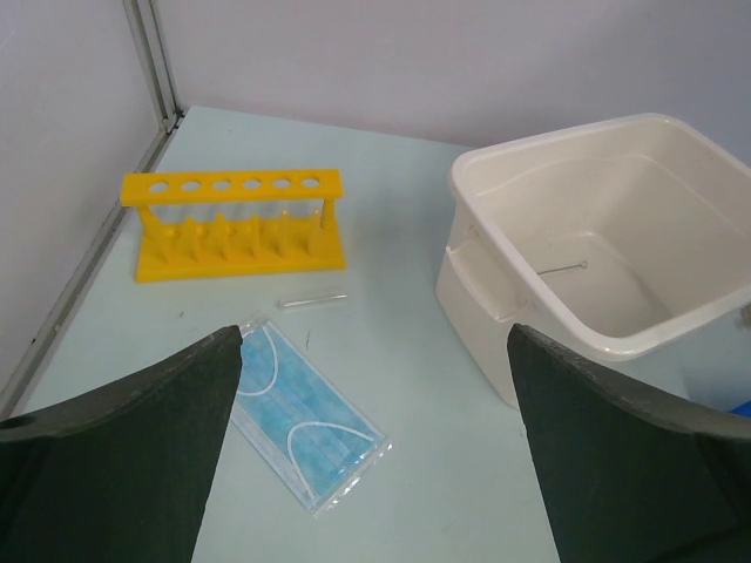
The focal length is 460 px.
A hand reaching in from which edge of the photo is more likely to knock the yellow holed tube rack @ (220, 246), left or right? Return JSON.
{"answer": "left"}
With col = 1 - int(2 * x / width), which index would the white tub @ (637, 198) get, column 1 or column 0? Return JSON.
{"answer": "column 0"}
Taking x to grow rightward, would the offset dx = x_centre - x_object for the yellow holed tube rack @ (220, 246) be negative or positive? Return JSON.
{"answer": "positive"}
